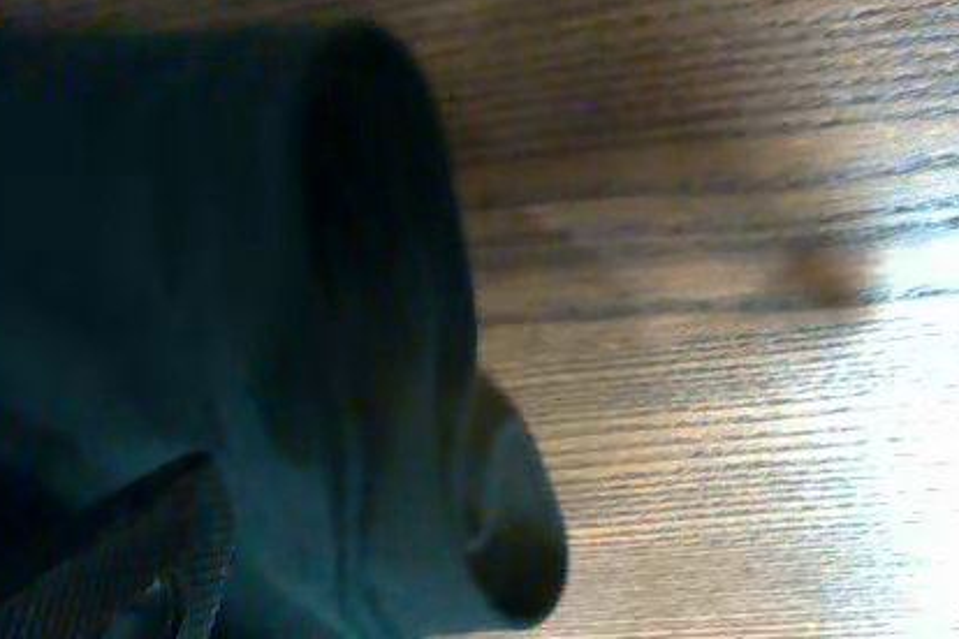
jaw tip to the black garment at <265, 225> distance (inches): 2.5
